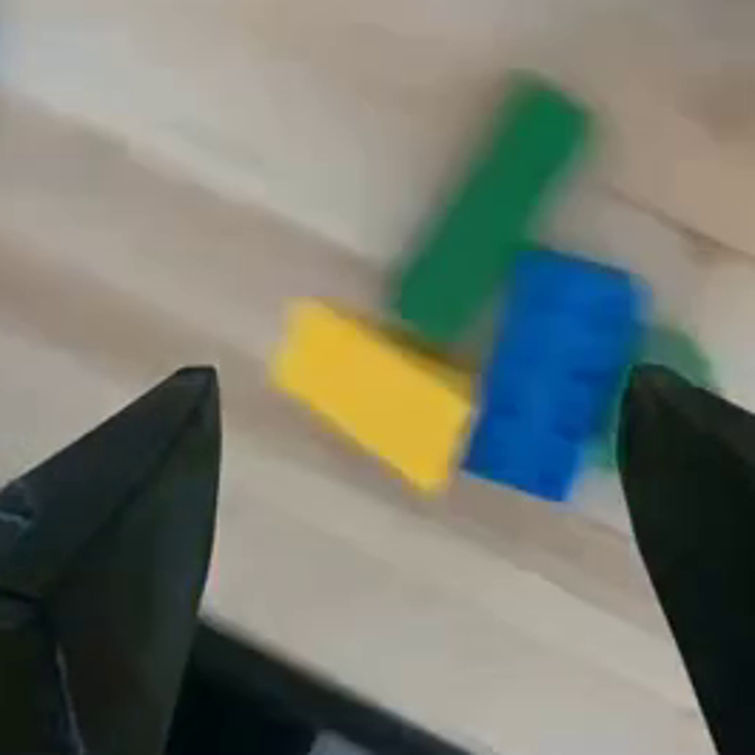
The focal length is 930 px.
<question>To keep a napkin apart from the blue block located at (568,337), which side of the photo, right or left, should it be placed on?</question>
<answer>left</answer>
<question>Cutting a strip off one side of this photo to lose the blue block located at (568,337) but keep the small yellow cube located at (386,391), which side should I cut, right or left?</question>
<answer>right</answer>
